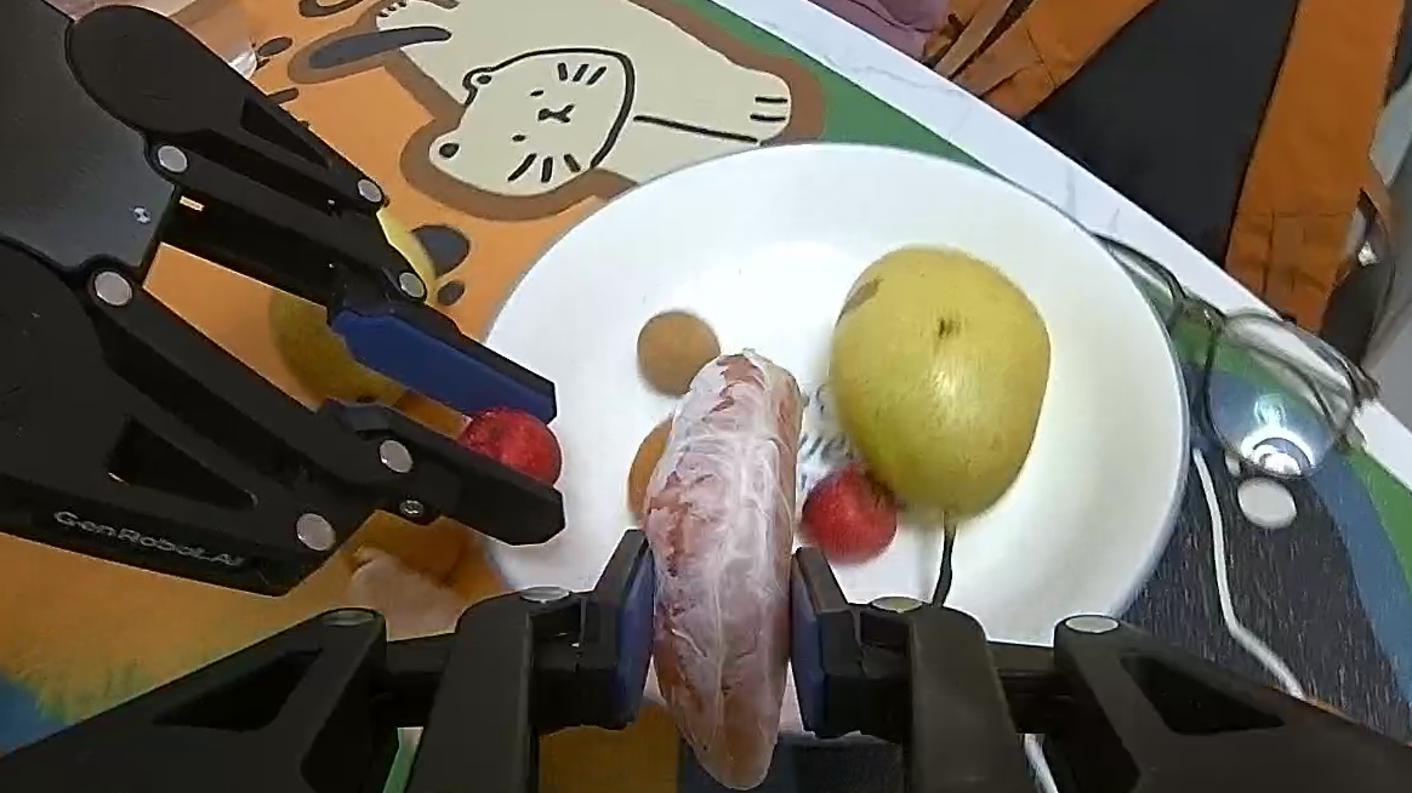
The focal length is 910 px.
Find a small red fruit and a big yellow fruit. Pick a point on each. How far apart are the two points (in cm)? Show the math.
Small red fruit: at (847, 513), depth ~ 23.7 cm
Big yellow fruit: at (940, 354), depth ~ 22.4 cm
Offset across the image ~ 4.8 cm
Depth offset = 23.7 - 22.4 = 1.3 cm
Total distance = sqrt(offset across the image**2 + depth offset**2) = sqrt(4.8**2 + 1.3**2) = 5.0 cm
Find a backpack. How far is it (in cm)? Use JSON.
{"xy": [1211, 30], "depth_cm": 48.4}
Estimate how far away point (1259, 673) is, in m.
0.215
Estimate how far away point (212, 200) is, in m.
0.165
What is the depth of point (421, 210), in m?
0.387
